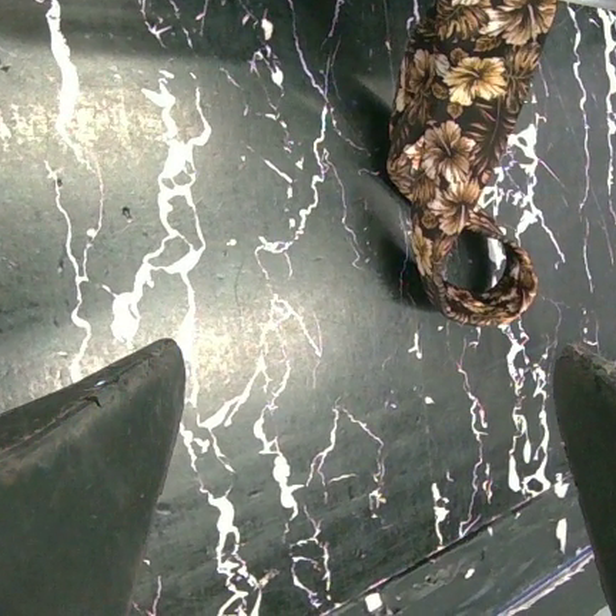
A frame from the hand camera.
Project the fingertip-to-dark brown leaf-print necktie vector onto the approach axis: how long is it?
About 14.2 centimetres.
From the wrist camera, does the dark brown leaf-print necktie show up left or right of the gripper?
I'm going with right.
